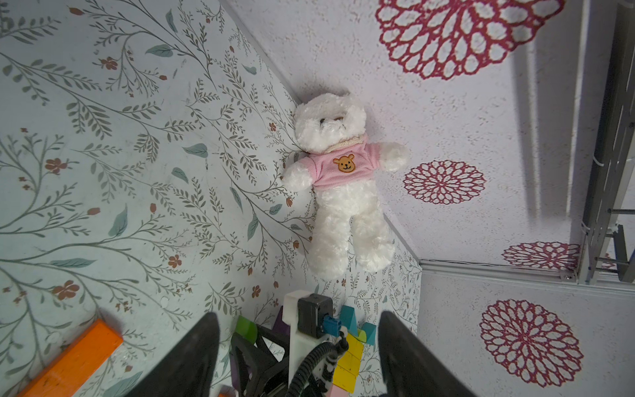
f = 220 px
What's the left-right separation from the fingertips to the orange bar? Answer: 19.1 cm to the left.
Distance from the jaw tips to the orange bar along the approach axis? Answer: 4.8 cm.
